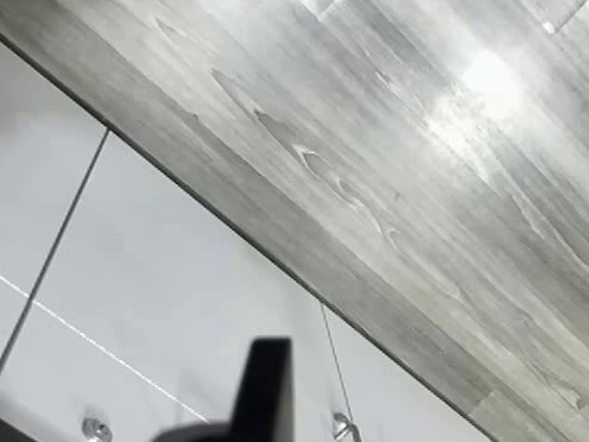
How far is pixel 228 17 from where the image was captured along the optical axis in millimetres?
1212

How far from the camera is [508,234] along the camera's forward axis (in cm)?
137.5

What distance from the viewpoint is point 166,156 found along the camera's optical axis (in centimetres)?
127.0

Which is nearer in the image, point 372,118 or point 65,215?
point 65,215

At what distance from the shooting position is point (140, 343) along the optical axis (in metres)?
0.827

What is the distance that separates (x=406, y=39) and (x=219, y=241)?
15.39 inches

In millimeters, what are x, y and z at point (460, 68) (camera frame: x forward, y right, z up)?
(1266, 242, 221)

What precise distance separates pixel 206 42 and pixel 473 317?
0.618m

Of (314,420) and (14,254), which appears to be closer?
(14,254)

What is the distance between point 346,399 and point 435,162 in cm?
39.1

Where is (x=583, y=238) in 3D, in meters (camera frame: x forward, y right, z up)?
(1.390, 0.472, -0.028)

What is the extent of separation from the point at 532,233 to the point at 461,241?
11.8 cm

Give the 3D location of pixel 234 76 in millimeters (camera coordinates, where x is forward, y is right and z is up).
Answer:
(1242, -81, 200)

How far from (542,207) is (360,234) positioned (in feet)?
0.962

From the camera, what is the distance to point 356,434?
1.099 meters

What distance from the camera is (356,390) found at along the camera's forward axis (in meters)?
1.226

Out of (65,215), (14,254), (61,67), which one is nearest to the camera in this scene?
(14,254)

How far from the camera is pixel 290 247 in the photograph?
134.5 cm

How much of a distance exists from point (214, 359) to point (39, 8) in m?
0.546

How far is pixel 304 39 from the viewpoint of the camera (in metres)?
1.234

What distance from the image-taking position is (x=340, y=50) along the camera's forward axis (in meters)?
1.244

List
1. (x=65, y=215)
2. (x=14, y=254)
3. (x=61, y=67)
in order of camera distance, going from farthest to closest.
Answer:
(x=61, y=67) → (x=65, y=215) → (x=14, y=254)
